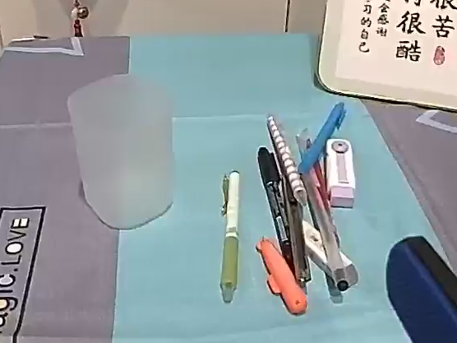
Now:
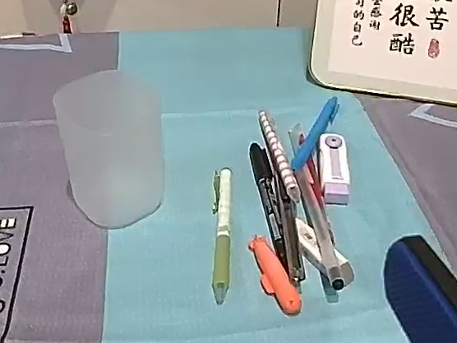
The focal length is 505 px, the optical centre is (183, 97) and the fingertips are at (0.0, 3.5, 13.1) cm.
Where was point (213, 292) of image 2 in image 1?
[221, 291]
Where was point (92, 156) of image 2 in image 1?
[103, 158]
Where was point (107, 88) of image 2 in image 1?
[119, 92]
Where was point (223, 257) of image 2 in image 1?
[232, 257]
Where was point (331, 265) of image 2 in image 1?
[336, 266]
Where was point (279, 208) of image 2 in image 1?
[287, 211]
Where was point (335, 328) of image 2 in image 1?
[340, 328]
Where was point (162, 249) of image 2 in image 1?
[171, 249]
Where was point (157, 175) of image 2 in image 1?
[167, 177]
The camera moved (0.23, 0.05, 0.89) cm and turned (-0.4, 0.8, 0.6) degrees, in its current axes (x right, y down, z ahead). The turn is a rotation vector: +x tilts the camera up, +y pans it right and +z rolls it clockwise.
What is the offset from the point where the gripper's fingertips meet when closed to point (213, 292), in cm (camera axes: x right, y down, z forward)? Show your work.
Same point in image 1: (221, 291)
Lens distortion: too large to triangulate
Depth ≈ 31.8 cm
Right of the camera ≈ 2.0 cm
Down from the camera ≈ 13.0 cm
Offset = (right, down, depth) − fingertips = (2.0, 13.0, 31.8) − (0.0, 3.5, 13.1) = (2.0, 9.5, 18.7) cm
Is that point where the fingertips would close? no
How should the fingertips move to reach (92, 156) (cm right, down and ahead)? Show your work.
Same point in image 1: (103, 158)
Lens distortion: small
Corrected for the turn = (103, 158) rotated by (0.4, -0.8, -0.6) degrees = (96, 155)
Parallax in x = 96 − 92 = 4 px, too small to triangulate
Depth ≈ 33.1 cm
Right of the camera = (x − centre x) × depth ÷ focal length = (92 − 183) × 33.1 ÷ 505 = -6.0 cm
Down from the camera = (y − centre y) × depth ÷ focal length = (156 − 97) × 33.1 ÷ 505 = 3.9 cm
Offset = (right, down, depth) − fingertips = (-6.0, 3.9, 33.1) − (0.0, 3.5, 13.1) = (-6.0, 0.4, 20.0) cm
Is that point where the fingertips would close? no
